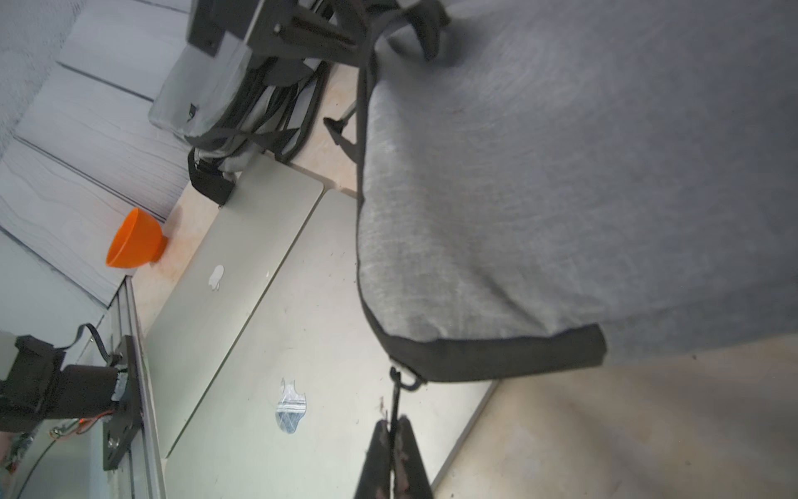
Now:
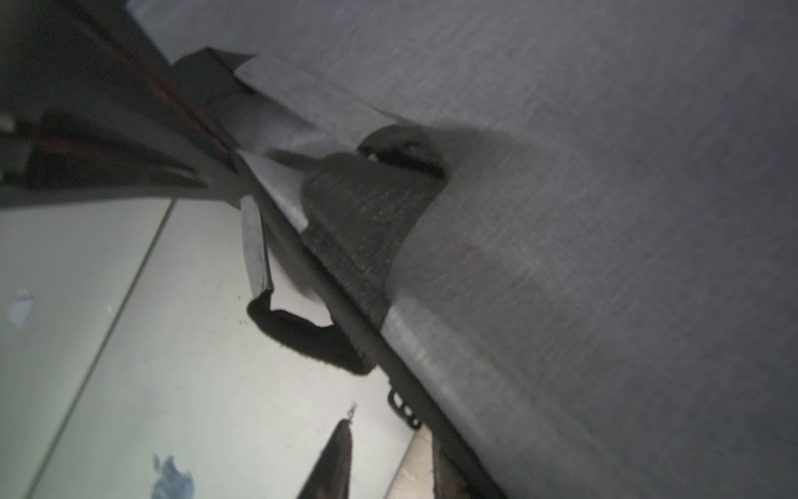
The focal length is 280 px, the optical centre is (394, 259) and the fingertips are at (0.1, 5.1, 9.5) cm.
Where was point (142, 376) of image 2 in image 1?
[282, 321]
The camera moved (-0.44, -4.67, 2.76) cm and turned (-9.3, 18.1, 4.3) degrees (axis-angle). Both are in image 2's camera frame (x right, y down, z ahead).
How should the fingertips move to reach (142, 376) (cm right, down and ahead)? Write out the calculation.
Same point in image 1: (282, 321)
Lens distortion: small
With the camera's turn undone = (282, 321) rotated by (9.3, -18.1, -4.3) degrees = (170, 295)
Parallax in y = 295 − 376 = -81 px
Pixels from centre = 295 − 259 = 36 px
Depth = (focal length × move down − pixels from centre × move ahead) ÷ parallax = (280 × (-4.67) − 36 × 2.76) ÷ (-81) = (-1307.6 − 99.36) ÷ (-81) = -1406.96 ÷ (-81) = 17.4 cm
Right of the camera ≈ -15.7 cm
Down from the camera ≈ 6.8 cm
Offset = (right, down, depth) − fingertips = (-15.7, 6.8, 17.4) − (0.1, 5.1, 9.5) = (-15.8, 1.7, 7.9) cm
Between the fingers? no
